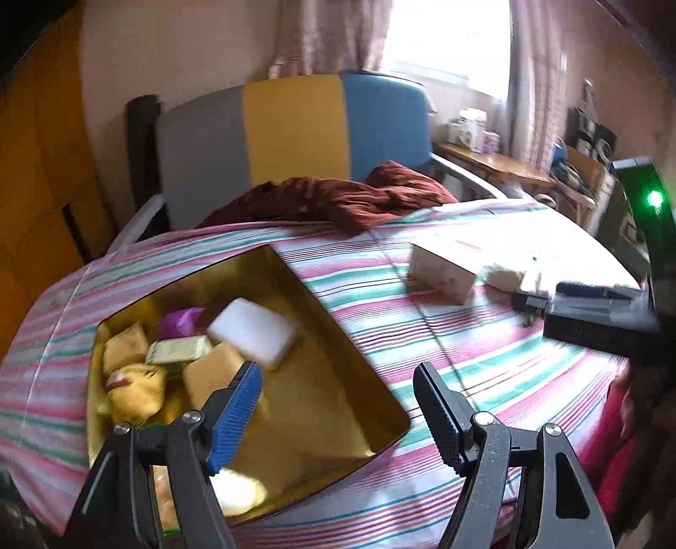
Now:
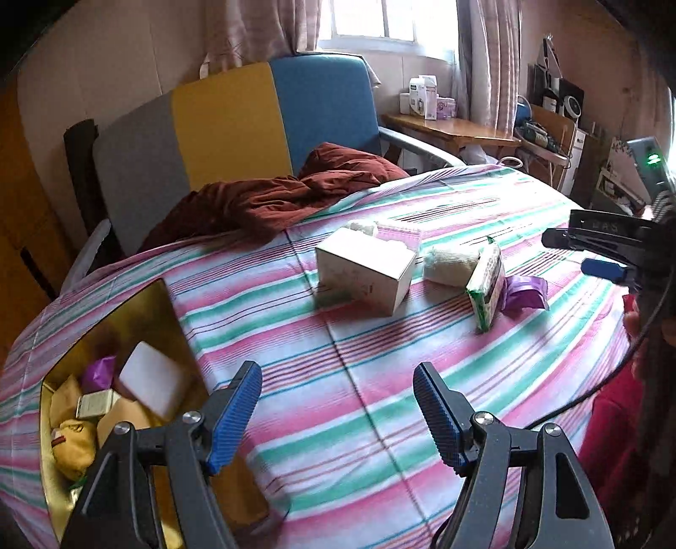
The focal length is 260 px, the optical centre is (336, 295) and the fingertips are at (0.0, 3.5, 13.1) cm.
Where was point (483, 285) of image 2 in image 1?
[533, 290]
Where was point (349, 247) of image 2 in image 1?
[439, 247]
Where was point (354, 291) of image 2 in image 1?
[434, 283]
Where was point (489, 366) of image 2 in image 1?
[532, 350]
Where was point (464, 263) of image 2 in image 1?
[516, 273]
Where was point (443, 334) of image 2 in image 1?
[501, 323]
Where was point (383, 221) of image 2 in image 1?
[453, 235]
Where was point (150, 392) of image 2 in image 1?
[253, 342]
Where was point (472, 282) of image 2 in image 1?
[523, 287]
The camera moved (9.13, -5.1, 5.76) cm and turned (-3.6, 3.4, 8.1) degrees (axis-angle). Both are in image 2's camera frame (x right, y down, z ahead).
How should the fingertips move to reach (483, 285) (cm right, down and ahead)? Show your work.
Same point in image 1: (533, 290)
Lens distortion: too large to triangulate
Estimated depth ~ 22.8 cm
Right of the camera ~ 14.6 cm
Down from the camera ~ -1.0 cm
From the fingertips = (right, down, depth) - fingertips = (14.6, -1.0, 22.8) - (0.0, 3.5, 13.1) = (14.6, -4.5, 9.7) cm
Is that point where the fingertips would close? no
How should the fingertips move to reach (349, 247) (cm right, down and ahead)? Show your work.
Same point in image 1: (439, 247)
Lens distortion: too large to triangulate
Estimated depth ~ 26.8 cm
Right of the camera = (x - centre x) * depth / focal length = (349 - 336) * 26.8 / 260 = 1.3 cm
Down from the camera = (y - centre y) * depth / focal length = (247 - 295) * 26.8 / 260 = -4.9 cm
From the fingertips = (right, down, depth) - fingertips = (1.3, -4.9, 26.8) - (0.0, 3.5, 13.1) = (1.3, -8.4, 13.7) cm
Is that point where the fingertips would close? no
